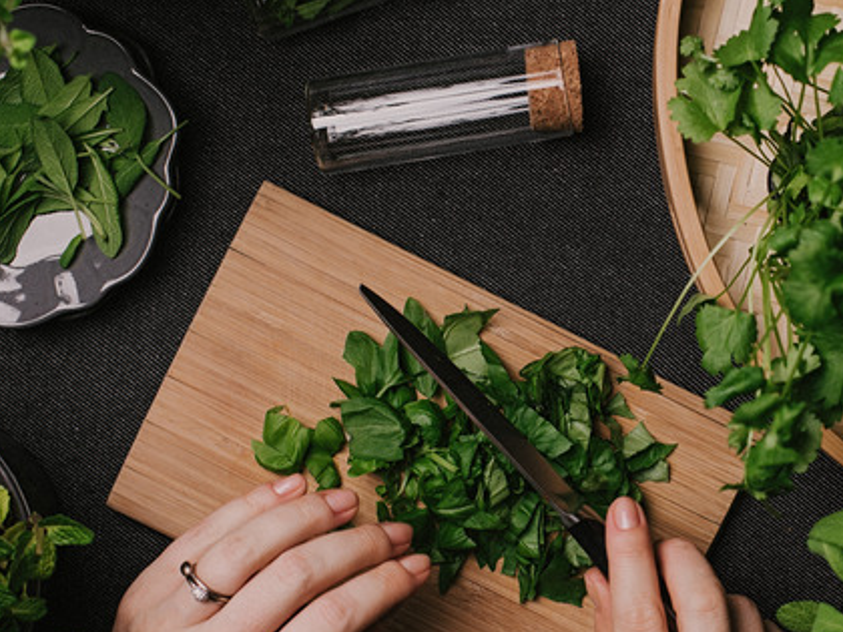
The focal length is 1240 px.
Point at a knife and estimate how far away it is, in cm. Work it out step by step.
Pixel: (498, 432)
Endpoints: (364, 285), (607, 572)
Size in the image = √((607 - 364)² + (572 - 285)²) = 376 px
Physical size ≈ 15.0 cm
Distance = focal length × physical size / size in the image = 1240 × 15.0 / 376 = 49.5 cm
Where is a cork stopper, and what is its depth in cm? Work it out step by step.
Pixel: (554, 87)
Endpoints: (550, 45), (556, 131)
Size in the image = √((556 - 550)² + (131 - 45)²) = 86 px
Physical size ≈ 3.7 cm
Distance = focal length × physical size / size in the image = 1240 × 3.7 / 86 = 53.3 cm
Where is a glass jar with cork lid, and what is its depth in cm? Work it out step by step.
Pixel: (446, 107)
Endpoints: (312, 129), (579, 85)
Size in the image = √((579 - 312)² + (129 - 85)²) = 271 px
Physical size ≈ 11.7 cm
Distance = focal length × physical size / size in the image = 1240 × 11.7 / 271 = 53.5 cm
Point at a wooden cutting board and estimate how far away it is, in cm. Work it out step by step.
Pixel: (302, 360)
Endpoints: (199, 311), (705, 546)
Size in the image = √((705 - 199)² + (546 - 311)²) = 558 px
Physical size ≈ 23.8 cm
Distance = focal length × physical size / size in the image = 1240 × 23.8 / 558 = 52.9 cm
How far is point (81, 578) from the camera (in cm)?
55.2
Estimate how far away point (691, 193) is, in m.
0.479
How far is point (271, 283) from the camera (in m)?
0.531
